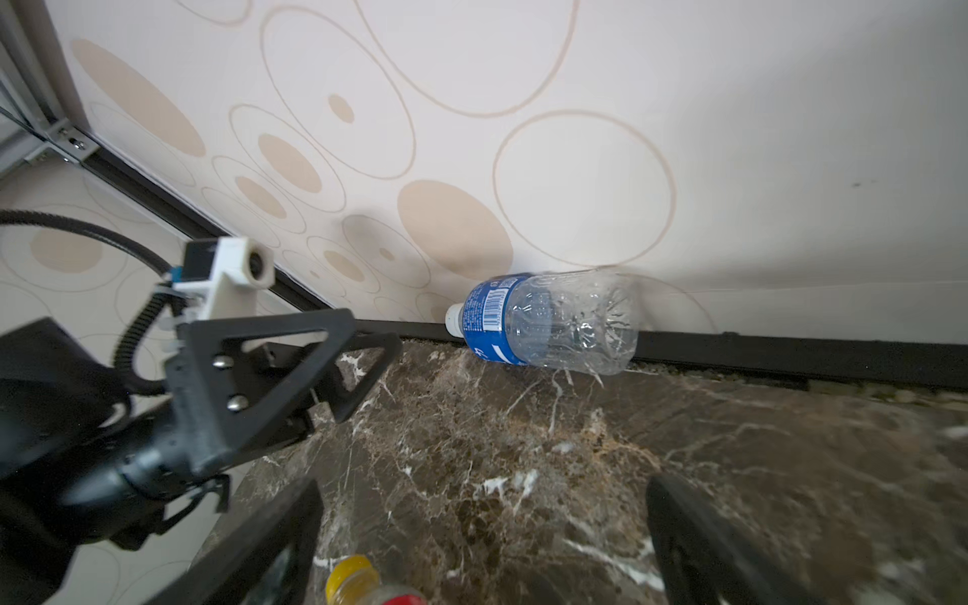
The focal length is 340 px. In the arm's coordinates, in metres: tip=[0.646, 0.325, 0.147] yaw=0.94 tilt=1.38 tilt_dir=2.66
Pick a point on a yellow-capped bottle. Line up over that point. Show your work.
Yellow-capped bottle: pixel (351, 576)
Spot straight below the gripper: (639, 582)
Offset right in the image ~ -0.149 m
Offset up in the image ~ 0.015 m
Image right, in the arm's axes = (cos(yaw), sin(yaw)) = (cos(0.94), sin(0.94)) = (0.590, 0.808)
Image up, in the arm's axes = (-sin(yaw), cos(yaw)) = (-0.808, 0.590)
Move = offset right * image right + offset up * image up = -0.149 * (0.590, 0.808) + 0.015 * (-0.808, 0.590) = (-0.100, -0.112) m
New position = tip + move = (0.646, 0.325) + (-0.100, -0.112) = (0.546, 0.213) m
Length of the move = sqrt((-0.100)**2 + (-0.112)**2) = 0.150 m
Lined up already (within 0.02 m)? 0.150 >= 0.02, so no
